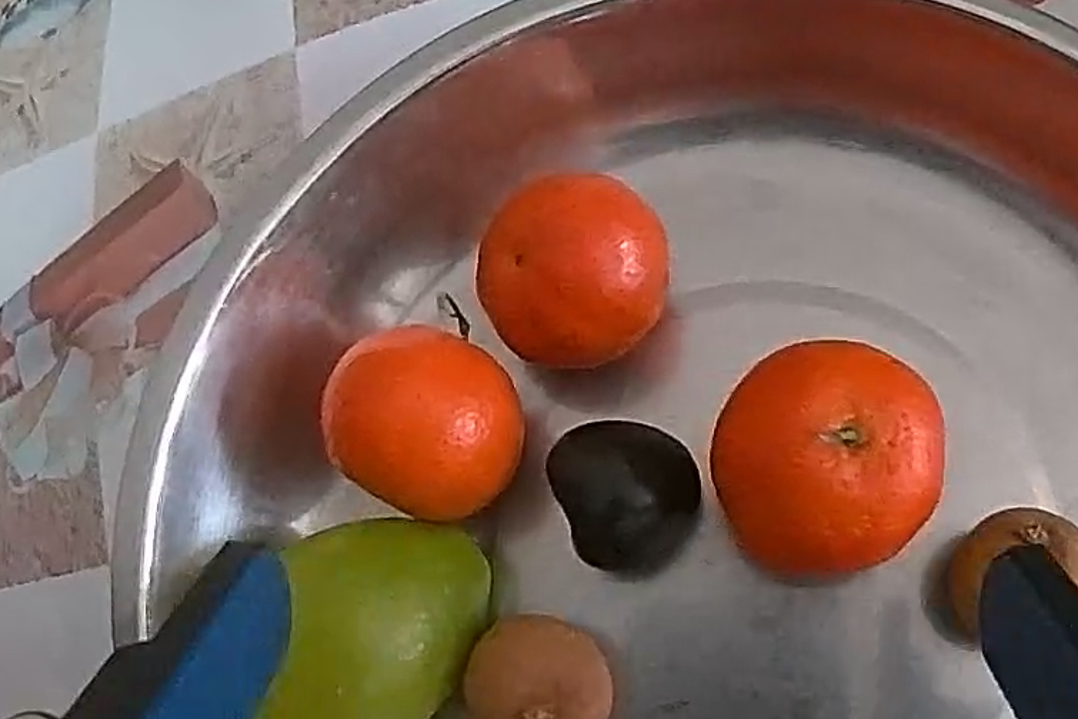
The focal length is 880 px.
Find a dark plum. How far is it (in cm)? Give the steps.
Location: (628, 489)
Endpoints: (600, 420), (658, 565)
Size in the image = √((658 - 600)² + (565 - 420)²) = 156 px
Physical size ≈ 2.7 cm
Distance from the camera = focal length · physical size / size in the image = 880 · 2.7 / 156 = 15.2 cm
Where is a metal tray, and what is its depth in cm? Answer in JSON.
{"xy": [898, 160], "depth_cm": 17.9}
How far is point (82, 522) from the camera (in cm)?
17.3
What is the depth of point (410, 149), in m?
0.17
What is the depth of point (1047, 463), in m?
0.16
